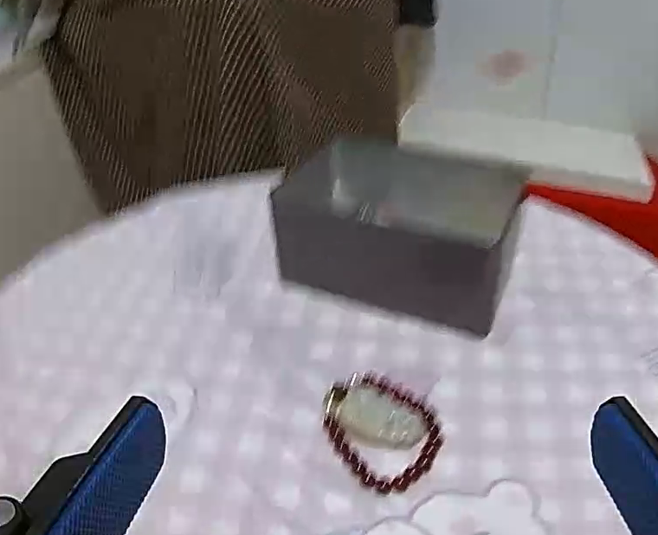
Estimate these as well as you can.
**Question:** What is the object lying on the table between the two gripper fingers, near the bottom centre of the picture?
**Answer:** A dark red beaded bracelet

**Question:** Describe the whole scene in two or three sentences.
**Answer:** A round table covered with a pale pink and white checked cloth holds an open grey box and a dark red beaded bracelet with a pale oval piece lying at it. Behind the table are a brown textured fabric, something white and something bright red. Two blue and black gripper fingers reach in from the lower left and right edges.

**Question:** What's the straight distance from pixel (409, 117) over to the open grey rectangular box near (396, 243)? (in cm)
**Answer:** 114.8

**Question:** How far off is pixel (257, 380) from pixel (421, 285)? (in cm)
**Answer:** 10.8

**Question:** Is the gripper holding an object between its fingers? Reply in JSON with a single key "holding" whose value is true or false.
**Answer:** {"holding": false}

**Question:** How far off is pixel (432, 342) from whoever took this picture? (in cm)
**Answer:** 31.0

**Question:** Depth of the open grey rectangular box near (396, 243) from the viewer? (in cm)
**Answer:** 29.4

